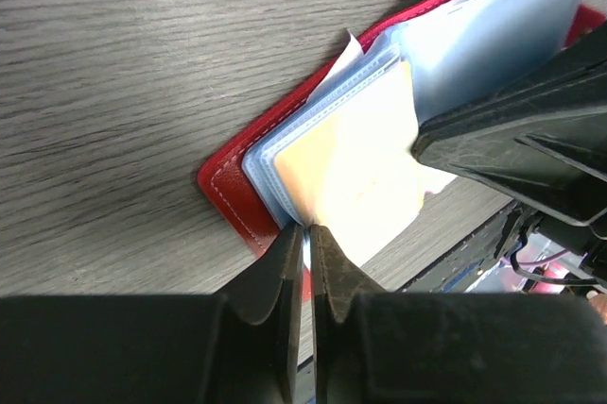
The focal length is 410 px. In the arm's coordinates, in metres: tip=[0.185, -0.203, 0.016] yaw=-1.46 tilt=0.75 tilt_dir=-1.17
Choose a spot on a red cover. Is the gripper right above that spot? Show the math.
Red cover: at (223, 181)
Spot straight below the gripper: (287, 216)
Gap right in the picture ≈ -0.025 m
Gap up in the picture ≈ 0.032 m
Picture right, in the arm's axes = (cos(yaw), sin(yaw)) = (cos(-1.46), sin(-1.46)) = (0.111, -0.994)
Picture up, in the arm's axes = (-sin(yaw), cos(yaw)) = (0.994, 0.111)
Move = gap right × picture right + gap up × picture up = -0.025 × (0.111, -0.994) + 0.032 × (0.994, 0.111) = (0.029, 0.028) m
Goal = tip + move = (0.185, -0.203) + (0.029, 0.028) = (0.214, -0.175) m
Length of the move = √(0.029² + 0.028²) = 0.040 m
Lined up (within 0.02 m)? 0.040 ≥ 0.02, so no
